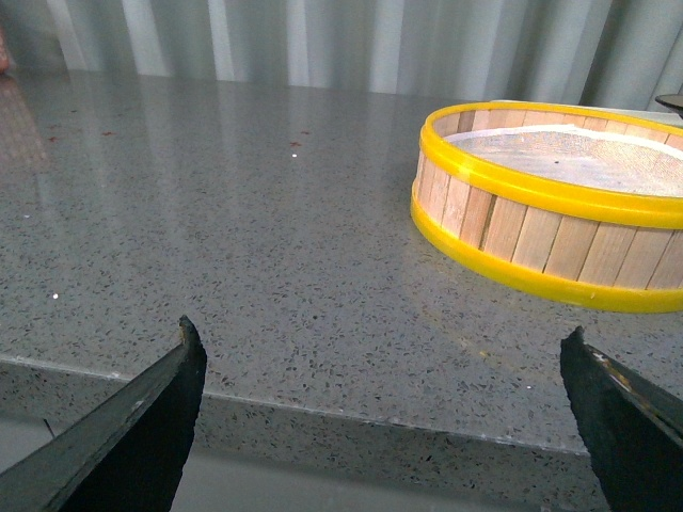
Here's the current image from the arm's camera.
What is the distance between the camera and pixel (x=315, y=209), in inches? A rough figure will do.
Looks like 13in.
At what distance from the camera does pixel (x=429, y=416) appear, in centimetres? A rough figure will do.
Estimated at 17cm.
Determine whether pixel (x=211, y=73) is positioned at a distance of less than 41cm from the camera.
No.
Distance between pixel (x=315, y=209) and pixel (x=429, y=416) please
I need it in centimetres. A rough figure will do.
Close to 20cm.
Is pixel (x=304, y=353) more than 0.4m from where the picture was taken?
No.
